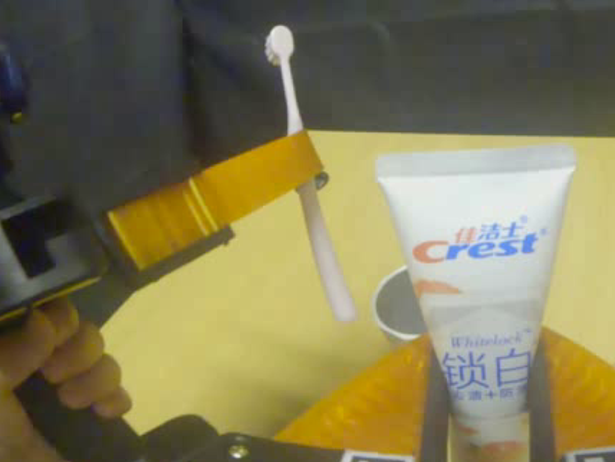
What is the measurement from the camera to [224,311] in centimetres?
52.7

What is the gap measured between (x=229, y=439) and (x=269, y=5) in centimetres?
86.2

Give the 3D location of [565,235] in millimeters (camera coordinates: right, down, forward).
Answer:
(259, 13, 418)

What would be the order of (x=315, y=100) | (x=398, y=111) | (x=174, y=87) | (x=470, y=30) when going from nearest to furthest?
(x=470, y=30) → (x=398, y=111) → (x=315, y=100) → (x=174, y=87)

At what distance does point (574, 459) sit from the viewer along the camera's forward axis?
0.068 meters

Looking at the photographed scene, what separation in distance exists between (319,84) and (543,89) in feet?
1.394

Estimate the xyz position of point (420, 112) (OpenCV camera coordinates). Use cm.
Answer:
(18.7, -22.5, 73.8)

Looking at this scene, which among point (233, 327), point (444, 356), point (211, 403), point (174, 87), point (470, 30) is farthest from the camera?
point (174, 87)

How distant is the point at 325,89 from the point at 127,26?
0.467 metres

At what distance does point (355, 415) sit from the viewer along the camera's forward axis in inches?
4.20

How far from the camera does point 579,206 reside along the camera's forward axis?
0.436 metres

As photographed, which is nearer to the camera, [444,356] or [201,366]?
[444,356]

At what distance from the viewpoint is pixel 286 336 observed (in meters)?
0.465

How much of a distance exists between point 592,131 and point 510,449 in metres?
0.592

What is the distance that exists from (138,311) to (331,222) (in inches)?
11.84

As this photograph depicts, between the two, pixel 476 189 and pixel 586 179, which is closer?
pixel 476 189

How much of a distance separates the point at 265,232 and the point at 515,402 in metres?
0.517

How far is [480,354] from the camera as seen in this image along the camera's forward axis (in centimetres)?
11.5

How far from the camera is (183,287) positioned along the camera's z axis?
1.945 ft

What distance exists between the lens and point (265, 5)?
2.578 feet

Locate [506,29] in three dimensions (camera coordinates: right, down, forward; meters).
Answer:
(0.263, -0.315, 0.535)

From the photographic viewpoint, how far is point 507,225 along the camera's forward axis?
9.1cm
